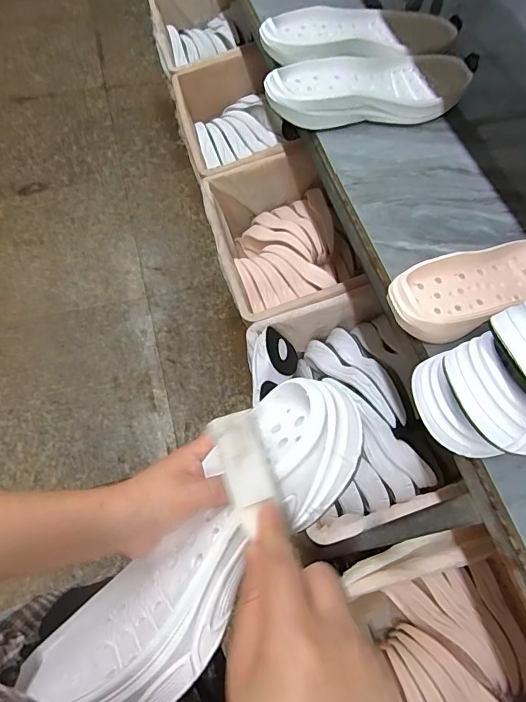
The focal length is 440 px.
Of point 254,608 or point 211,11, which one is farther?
point 211,11

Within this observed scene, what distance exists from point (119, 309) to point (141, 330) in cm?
12.1

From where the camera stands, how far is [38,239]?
5.428ft

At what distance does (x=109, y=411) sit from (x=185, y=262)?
2.052 ft

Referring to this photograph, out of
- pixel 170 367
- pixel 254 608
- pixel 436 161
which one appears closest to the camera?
pixel 254 608

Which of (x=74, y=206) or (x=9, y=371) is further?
(x=74, y=206)

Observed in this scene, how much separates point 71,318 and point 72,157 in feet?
2.411

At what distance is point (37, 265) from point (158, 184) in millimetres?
589

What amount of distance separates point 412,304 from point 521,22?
66.7cm

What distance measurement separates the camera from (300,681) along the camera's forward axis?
18.8cm

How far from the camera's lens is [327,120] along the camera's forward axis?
1.920 feet

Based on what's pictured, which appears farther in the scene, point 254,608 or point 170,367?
point 170,367

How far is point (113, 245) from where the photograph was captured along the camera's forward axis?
166.2 centimetres

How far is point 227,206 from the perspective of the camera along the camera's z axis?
1243mm

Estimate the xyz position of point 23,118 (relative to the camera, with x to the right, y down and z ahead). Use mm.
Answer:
(-969, -937, 1775)

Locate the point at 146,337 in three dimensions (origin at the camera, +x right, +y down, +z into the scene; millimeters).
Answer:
(-398, -48, 1508)

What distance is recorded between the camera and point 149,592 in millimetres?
329

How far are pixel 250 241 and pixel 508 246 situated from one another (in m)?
0.850

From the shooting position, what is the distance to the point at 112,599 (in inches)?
13.32

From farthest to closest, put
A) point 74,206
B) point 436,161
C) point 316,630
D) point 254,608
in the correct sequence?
point 74,206 > point 436,161 > point 254,608 > point 316,630

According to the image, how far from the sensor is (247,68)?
135.3 centimetres

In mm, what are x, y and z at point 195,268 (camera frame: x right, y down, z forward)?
(-250, -307, 1636)

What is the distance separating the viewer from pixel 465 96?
2.069 feet
